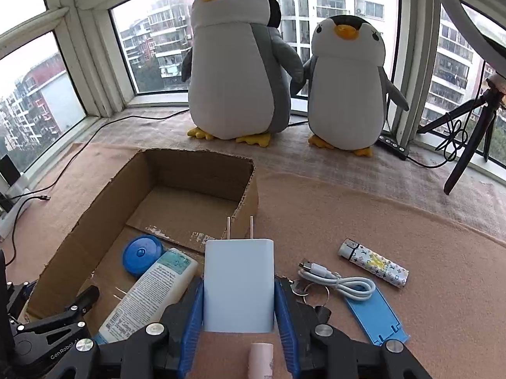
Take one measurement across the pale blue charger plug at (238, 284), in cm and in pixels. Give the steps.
Physical size ≈ 4.4 cm
Endpoints: (238, 332), (239, 239)
Size in the image = √((239 - 238)² + (332 - 239)²) = 93 px
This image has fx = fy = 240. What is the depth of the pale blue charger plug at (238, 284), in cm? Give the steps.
Depth = focal length × physical size / size in the image = 240 × 4.4 / 93 = 11.4 cm
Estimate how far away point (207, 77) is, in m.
0.32
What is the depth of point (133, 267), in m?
0.23
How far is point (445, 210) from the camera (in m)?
0.25
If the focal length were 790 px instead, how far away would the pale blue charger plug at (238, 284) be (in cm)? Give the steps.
Depth = focal length × physical size / size in the image = 790 × 4.4 / 93 = 37.4 cm
